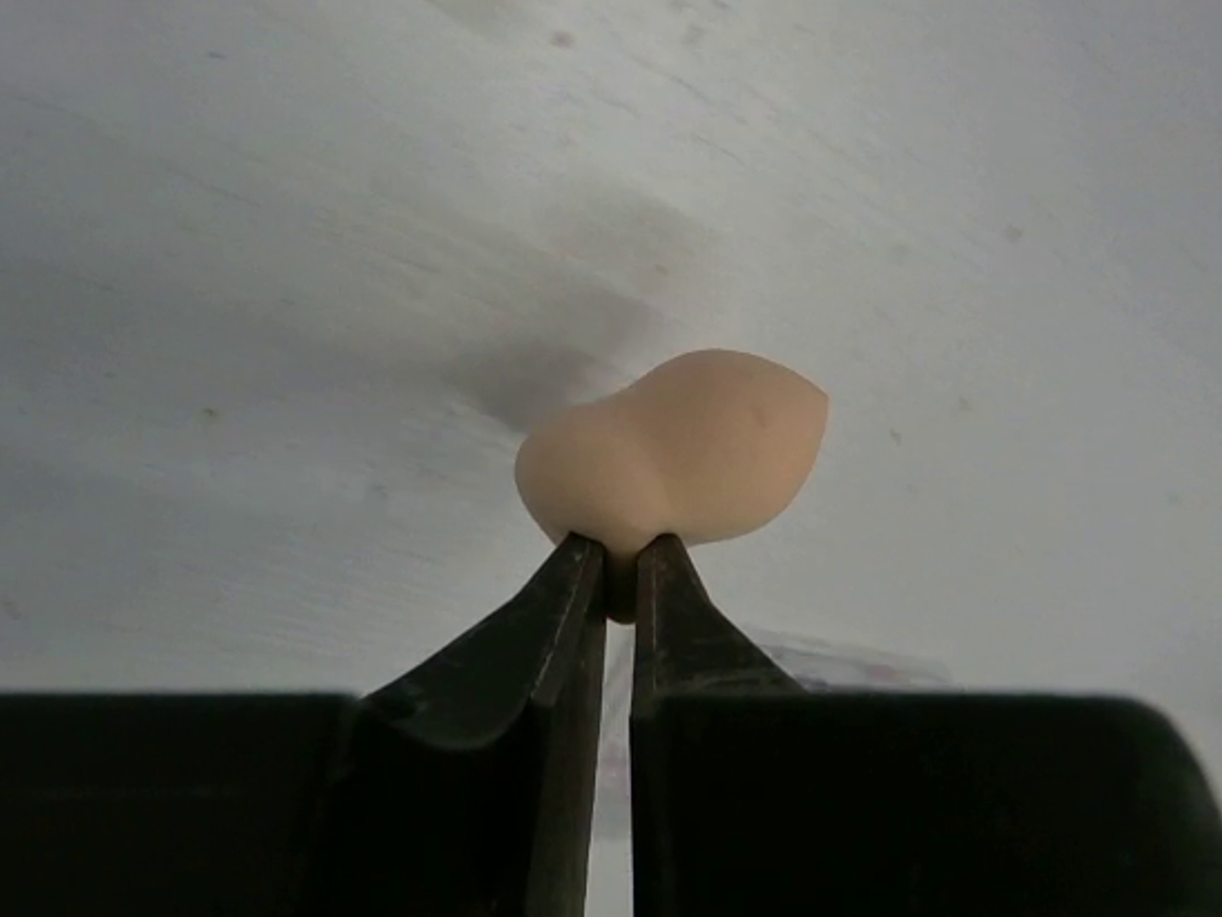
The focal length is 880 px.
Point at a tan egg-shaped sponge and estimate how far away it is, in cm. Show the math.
Position in the image: (674, 451)
Edge pixels: (553, 543), (793, 373)
Apparent size = √((793 − 553)² + (543 − 373)²) = 294 px
Actual size ≈ 5.1 cm
Distance from the camera = focal length × actual size / apparent size = 880 × 5.1 / 294 = 15.3 cm
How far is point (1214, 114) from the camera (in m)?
0.21
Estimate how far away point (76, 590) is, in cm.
16.6
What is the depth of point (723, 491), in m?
0.14
